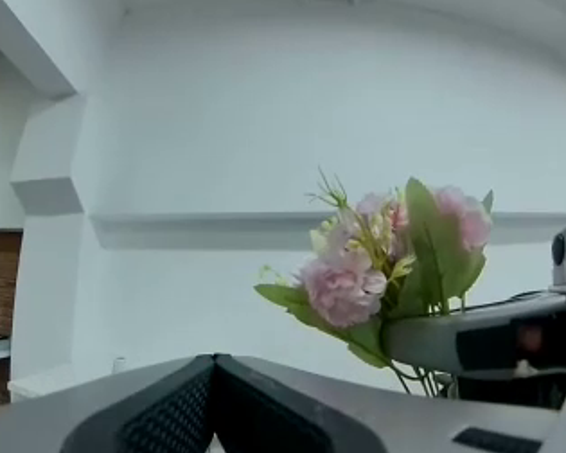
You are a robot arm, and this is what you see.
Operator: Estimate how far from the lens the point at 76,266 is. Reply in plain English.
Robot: The point at 76,266 sits about 94.1cm away.
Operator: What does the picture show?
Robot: A bunch of flowers with green leaves is held by a robotic gripper at the right, in front of a plain wall, with another gripper's dark fingers at the bottom edge.
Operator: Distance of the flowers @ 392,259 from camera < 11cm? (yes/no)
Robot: No
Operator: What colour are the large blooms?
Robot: The large blooms are pale pink.
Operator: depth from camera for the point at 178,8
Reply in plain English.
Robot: It's 140.4cm away.
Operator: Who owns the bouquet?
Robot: I can't tell from the photo who owns it.
